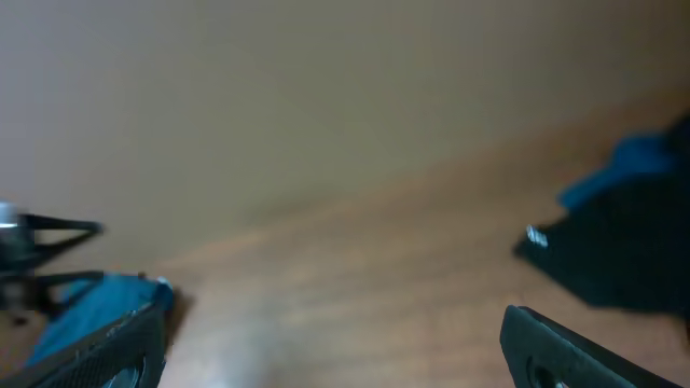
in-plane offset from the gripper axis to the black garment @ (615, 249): 30.4 cm to the right / 14.7 cm down
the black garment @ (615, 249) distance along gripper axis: 25.6 cm
